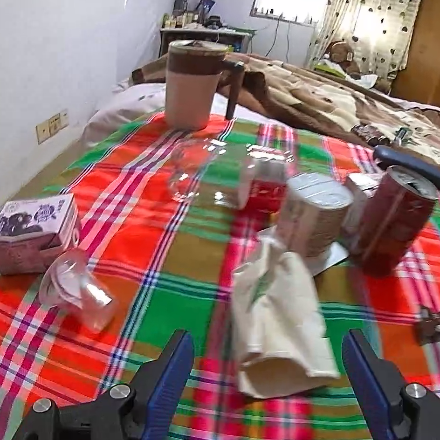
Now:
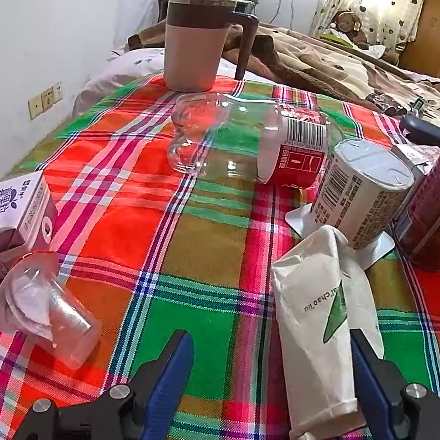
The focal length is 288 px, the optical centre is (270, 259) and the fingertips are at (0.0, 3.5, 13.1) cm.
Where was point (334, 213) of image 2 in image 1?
[288, 229]
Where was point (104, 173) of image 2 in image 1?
[117, 198]
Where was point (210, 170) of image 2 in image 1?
[201, 199]
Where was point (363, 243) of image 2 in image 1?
[316, 252]
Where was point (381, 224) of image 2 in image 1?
[327, 236]
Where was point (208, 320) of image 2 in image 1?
[194, 304]
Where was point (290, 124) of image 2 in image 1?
[259, 164]
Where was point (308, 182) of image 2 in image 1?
[276, 208]
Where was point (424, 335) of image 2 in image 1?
[366, 323]
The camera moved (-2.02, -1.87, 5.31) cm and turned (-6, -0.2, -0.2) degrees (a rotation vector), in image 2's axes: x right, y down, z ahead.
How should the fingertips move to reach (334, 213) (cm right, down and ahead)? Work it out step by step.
In image 1: (288, 229)
Lens distortion: small
Without the rotation = (288, 229) rotated by (6, 0.2, 0.2) degrees = (289, 198)
Parallax in x = 289 - 334 = -45 px
Pixels from centre = 289 - 270 = 19 px
Depth = (focal length * move right - pixels from centre * move ahead) / parallax = (288 * (-2.02) - 19 * 5.31) / (-45) = (-581.76 - 100.89) / (-45) = -682.65 / (-45) = 15.2 cm
Right of the camera = (x - centre x) * depth / focal length = (334 - 270) * 15.2 / 288 = 3.4 cm
Down from the camera = (y - centre y) * depth / focal length = (213 - 259) * 15.2 / 288 = -2.4 cm
From the fingertips = (right, down, depth) - fingertips = (3.4, -2.4, 15.2) - (0.0, 3.5, 13.1) = (3.4, -5.9, 2.1) cm
Between the fingers? no
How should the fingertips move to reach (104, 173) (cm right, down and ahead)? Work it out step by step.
In image 1: (117, 198)
Lens distortion: too large to triangulate
Depth: about 18.1 cm
Right of the camera: about -12.4 cm
Down from the camera: about -6.4 cm
From the fingertips = (right, down, depth) - fingertips = (-12.4, -6.4, 18.1) - (0.0, 3.5, 13.1) = (-12.4, -9.9, 5.0) cm
Between the fingers? no
